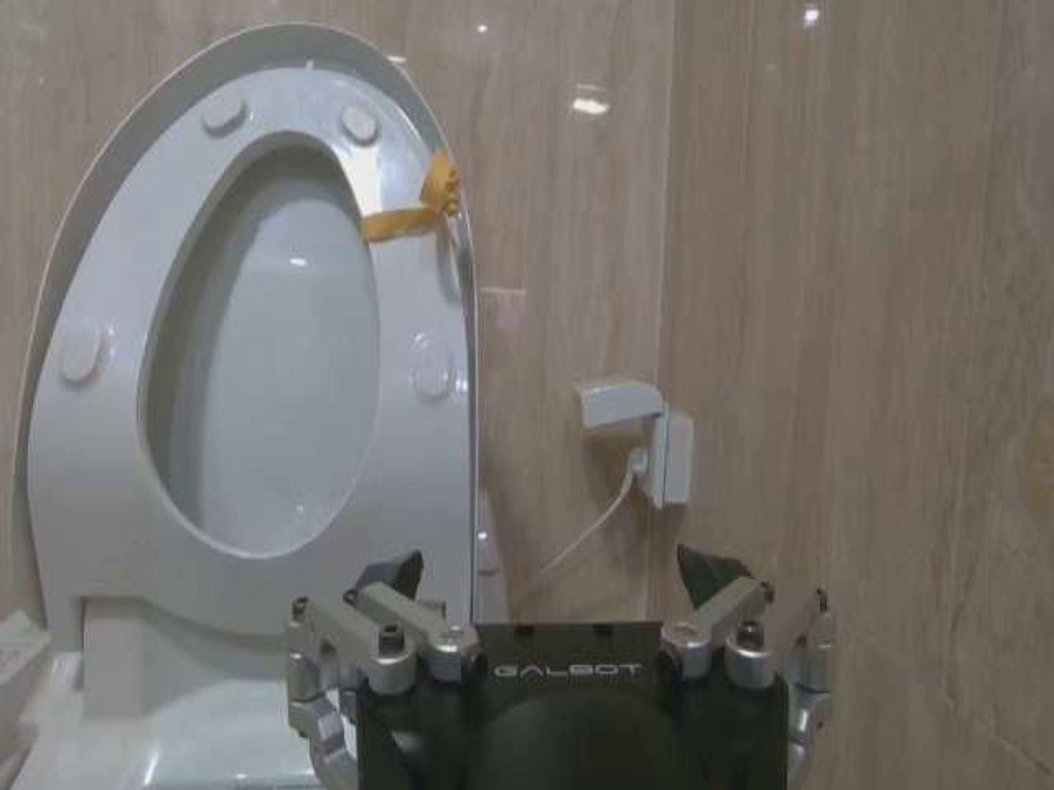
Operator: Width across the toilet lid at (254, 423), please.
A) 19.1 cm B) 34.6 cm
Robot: B
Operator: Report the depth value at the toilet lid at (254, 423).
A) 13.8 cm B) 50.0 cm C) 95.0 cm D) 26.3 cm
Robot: B
